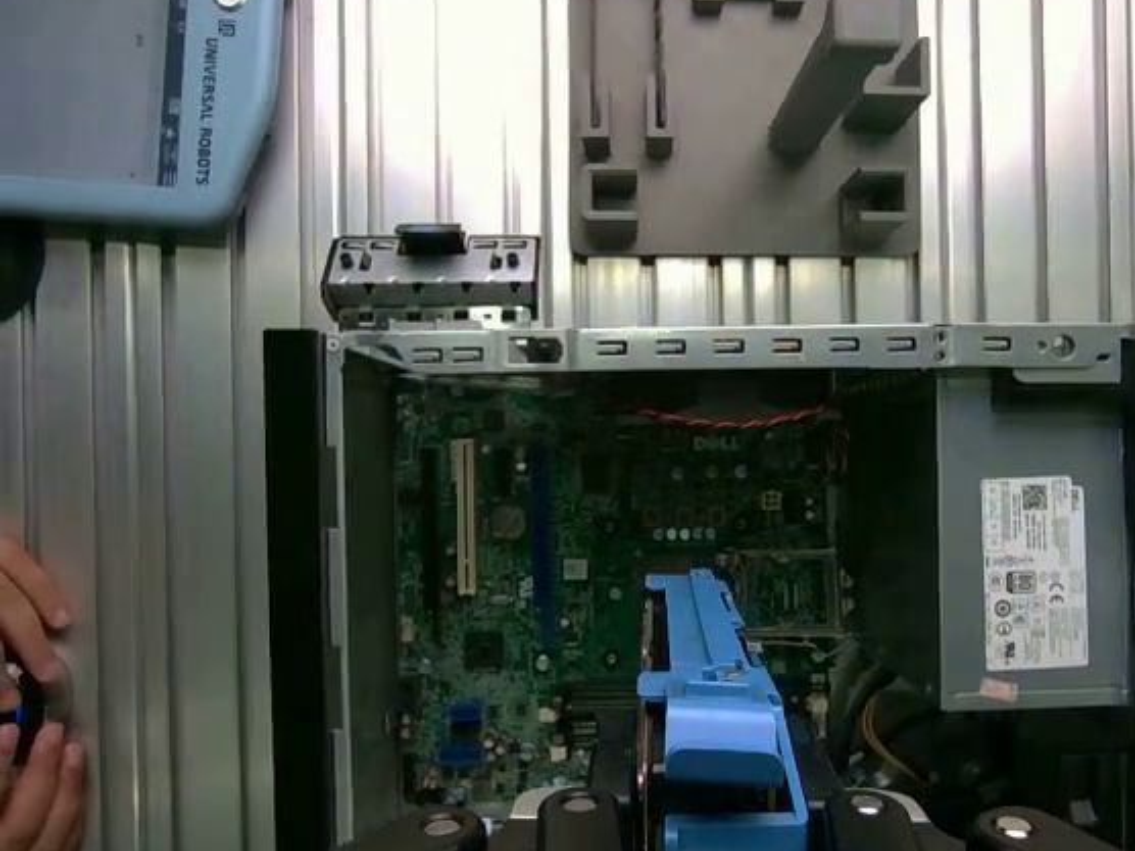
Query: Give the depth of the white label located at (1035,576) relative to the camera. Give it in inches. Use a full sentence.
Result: The white label located at (1035,576) appears at a camera distance of 12.8 inches.
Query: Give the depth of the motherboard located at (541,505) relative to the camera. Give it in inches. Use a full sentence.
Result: The motherboard located at (541,505) appears at a camera distance of 17.9 inches.
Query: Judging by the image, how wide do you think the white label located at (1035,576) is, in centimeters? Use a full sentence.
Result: The real-world width of the white label located at (1035,576) is close to 4.1 centimeters.
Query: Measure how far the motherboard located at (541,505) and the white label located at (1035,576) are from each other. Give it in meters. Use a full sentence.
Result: The motherboard located at (541,505) and the white label located at (1035,576) are 0.253 meters apart.
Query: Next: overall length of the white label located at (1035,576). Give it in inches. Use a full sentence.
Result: Judging from the image, the white label located at (1035,576) is about 3.0 inches long.
